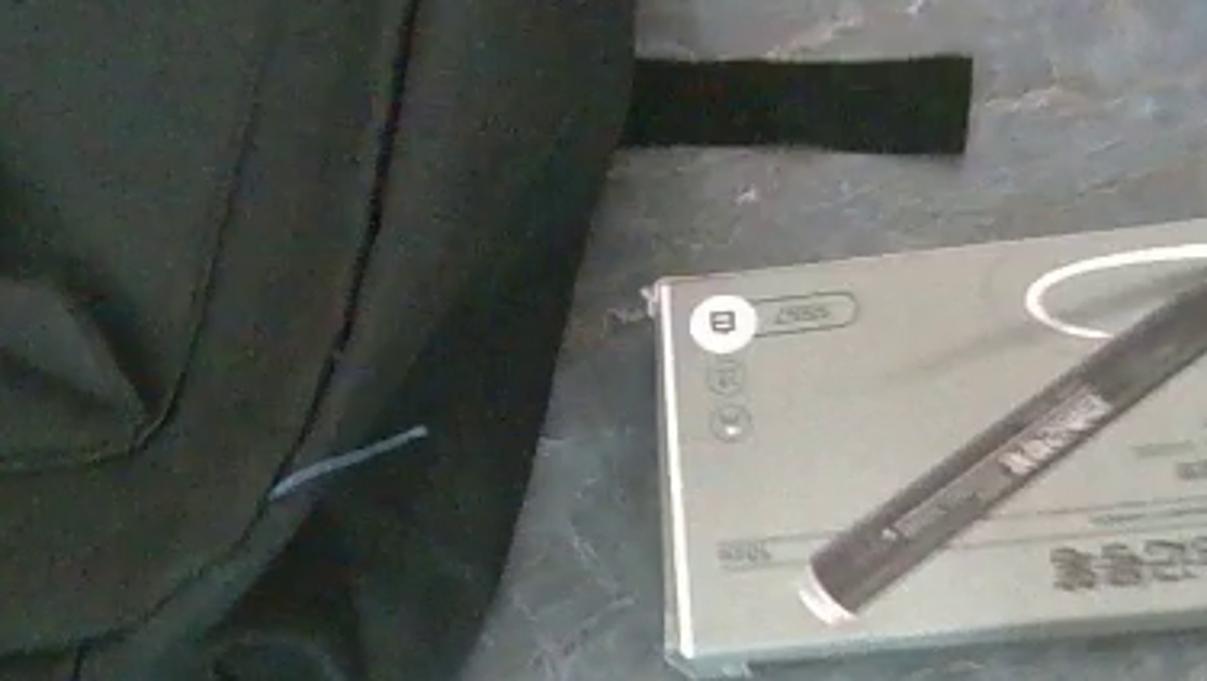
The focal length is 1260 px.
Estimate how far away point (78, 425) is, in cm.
22.1
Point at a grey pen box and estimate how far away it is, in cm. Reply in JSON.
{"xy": [1044, 444], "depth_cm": 25.0}
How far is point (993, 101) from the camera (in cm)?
31.8
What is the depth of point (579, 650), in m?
0.289
